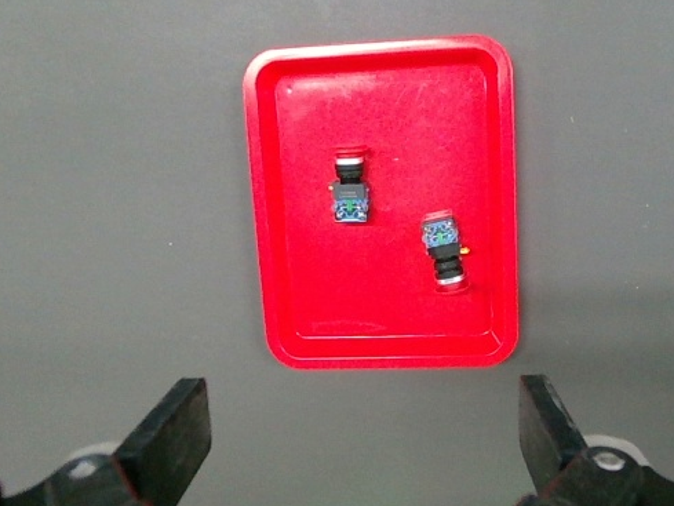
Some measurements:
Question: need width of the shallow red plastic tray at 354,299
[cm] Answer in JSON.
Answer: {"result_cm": 26.2}

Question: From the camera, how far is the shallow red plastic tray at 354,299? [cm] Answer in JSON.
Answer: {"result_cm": 57.7}

